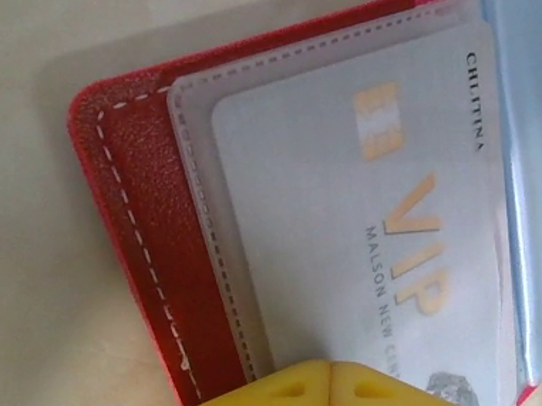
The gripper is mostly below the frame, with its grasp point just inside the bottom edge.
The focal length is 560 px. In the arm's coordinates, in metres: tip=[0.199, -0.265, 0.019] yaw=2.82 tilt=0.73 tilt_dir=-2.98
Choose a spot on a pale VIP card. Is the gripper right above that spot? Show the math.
Pale VIP card: at (362, 227)
Going straight down, the gripper lands at: (301, 374)
Offset right in the picture ≈ 0.004 m
Offset up in the picture ≈ 0.028 m
Picture right, in the arm's axes = (cos(yaw), sin(yaw)) = (cos(2.82), sin(2.82)) = (-0.949, 0.316)
Picture up, in the arm's axes = (-sin(yaw), cos(yaw)) = (-0.316, -0.949)
Move = offset right × picture right + offset up × picture up = 0.004 × (-0.949, 0.316) + 0.028 × (-0.316, -0.949) = (-0.013, -0.025) m
New position = tip + move = (0.199, -0.265) + (-0.013, -0.025) = (0.186, -0.290) m
Length of the move = √((-0.013)² + (-0.025)²) = 0.028 m
Lined up (within 0.02 m)? 0.028 ≥ 0.02, so no
